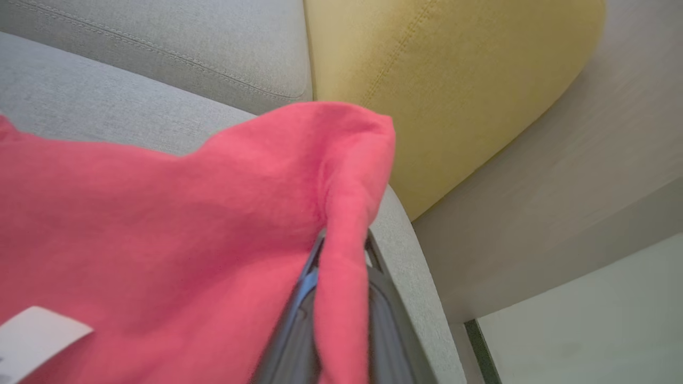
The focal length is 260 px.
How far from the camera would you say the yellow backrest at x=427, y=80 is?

13.8in

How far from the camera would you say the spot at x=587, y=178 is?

14.7in

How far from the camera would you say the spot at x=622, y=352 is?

17.0in

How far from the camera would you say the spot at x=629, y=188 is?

13.1in

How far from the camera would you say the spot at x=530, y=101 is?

15.4in

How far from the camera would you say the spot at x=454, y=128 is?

16.3in

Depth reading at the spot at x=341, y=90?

16.3in

